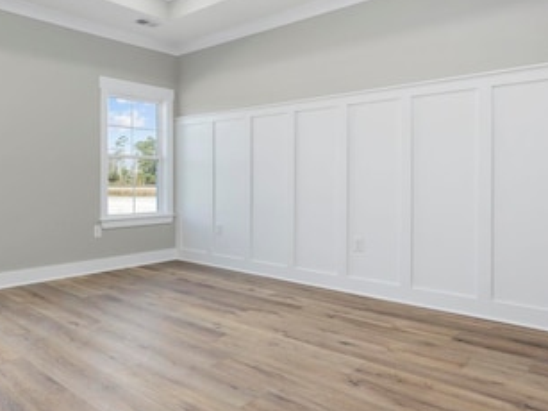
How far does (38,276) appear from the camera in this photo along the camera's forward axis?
4.19 metres

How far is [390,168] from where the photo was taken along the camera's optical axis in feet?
13.3

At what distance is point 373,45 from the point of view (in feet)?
13.4

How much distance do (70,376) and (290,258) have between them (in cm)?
269

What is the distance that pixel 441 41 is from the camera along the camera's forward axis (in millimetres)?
3787

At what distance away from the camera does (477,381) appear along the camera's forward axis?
8.37ft

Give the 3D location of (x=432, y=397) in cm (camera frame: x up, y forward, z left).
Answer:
(-88, 233, -70)

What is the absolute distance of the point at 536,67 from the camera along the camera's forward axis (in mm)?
3442

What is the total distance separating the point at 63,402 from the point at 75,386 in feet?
0.54

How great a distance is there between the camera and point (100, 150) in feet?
15.5

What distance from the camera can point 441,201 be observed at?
3825mm

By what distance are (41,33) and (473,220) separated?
13.4 ft

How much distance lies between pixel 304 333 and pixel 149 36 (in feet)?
12.2

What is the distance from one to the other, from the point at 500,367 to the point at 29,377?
2488 millimetres

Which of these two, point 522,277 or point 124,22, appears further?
point 124,22

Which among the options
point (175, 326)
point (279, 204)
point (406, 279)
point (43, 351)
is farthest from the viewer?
point (279, 204)

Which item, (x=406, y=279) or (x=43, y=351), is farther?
(x=406, y=279)

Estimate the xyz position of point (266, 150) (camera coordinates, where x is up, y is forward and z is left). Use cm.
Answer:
(57, 481, 12)

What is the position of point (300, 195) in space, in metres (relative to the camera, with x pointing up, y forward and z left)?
(0.11, 4.59, -0.21)

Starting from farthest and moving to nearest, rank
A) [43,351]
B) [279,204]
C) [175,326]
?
[279,204]
[175,326]
[43,351]

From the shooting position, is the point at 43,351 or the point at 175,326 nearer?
the point at 43,351

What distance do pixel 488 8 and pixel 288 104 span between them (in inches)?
70.8

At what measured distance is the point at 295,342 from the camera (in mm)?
2973
